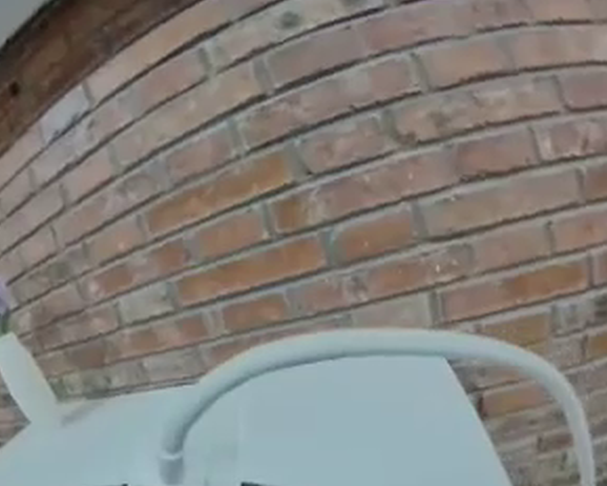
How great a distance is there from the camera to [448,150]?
0.430m

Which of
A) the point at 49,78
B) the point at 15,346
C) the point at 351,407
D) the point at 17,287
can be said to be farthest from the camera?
the point at 17,287

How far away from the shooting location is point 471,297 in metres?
0.454

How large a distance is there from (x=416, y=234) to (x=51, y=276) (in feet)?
2.045

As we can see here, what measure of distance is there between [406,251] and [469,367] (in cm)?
18.3

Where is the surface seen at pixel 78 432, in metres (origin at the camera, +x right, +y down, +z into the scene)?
(-0.380, 0.324, 0.389)

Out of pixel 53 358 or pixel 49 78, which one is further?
pixel 53 358

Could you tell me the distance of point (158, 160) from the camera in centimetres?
44.3

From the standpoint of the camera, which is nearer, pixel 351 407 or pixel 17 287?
pixel 351 407

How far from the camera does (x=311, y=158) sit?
43.7cm

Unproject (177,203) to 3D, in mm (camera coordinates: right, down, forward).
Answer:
(-179, -65, 451)

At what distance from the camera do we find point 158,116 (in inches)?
17.12

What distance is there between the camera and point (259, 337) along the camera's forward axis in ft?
1.557

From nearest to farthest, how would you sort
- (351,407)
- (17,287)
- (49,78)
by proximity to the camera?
(351,407) < (49,78) < (17,287)

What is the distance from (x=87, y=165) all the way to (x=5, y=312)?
0.309 metres

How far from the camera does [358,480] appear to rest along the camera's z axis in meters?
0.242

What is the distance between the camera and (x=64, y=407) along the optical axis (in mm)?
499

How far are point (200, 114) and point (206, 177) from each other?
8.9 cm

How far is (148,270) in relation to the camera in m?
0.467

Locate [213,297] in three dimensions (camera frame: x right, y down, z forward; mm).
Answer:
(-135, 81, 468)

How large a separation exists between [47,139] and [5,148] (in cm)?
12.1

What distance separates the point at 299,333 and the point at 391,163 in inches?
10.37

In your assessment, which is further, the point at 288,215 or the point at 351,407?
the point at 288,215
